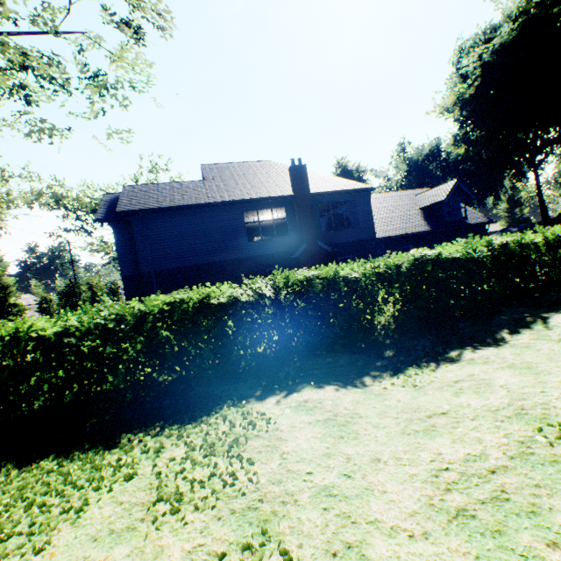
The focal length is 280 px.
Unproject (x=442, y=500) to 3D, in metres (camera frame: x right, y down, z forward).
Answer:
(1.70, 2.31, 2.95)

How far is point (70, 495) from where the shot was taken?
3.76m

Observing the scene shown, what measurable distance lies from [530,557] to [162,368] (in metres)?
6.64

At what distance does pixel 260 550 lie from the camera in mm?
2570

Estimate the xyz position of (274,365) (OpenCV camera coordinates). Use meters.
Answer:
(-0.15, 2.21, 7.34)

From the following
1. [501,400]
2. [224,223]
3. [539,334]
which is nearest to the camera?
[501,400]

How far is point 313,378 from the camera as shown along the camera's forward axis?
638 centimetres

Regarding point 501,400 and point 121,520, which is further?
point 501,400

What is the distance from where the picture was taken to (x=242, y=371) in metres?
7.23

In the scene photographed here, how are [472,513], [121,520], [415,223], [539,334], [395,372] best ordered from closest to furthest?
1. [472,513]
2. [121,520]
3. [395,372]
4. [539,334]
5. [415,223]

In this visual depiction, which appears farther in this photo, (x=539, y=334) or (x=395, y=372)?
(x=539, y=334)

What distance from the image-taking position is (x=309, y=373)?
262 inches

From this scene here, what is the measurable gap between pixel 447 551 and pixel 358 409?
2423 millimetres

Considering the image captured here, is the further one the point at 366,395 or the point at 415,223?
the point at 415,223

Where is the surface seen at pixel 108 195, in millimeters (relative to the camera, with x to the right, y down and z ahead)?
(-10727, -5323, 17469)

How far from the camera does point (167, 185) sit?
59.8 ft

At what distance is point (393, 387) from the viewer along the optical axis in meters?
5.76

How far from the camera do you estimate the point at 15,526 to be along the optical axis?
3.39m

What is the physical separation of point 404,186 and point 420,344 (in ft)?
215

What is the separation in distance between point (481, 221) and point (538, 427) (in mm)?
22936

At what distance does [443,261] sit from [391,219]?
13.7 m

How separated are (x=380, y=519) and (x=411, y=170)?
7119 centimetres

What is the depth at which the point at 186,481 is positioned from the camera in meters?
3.62
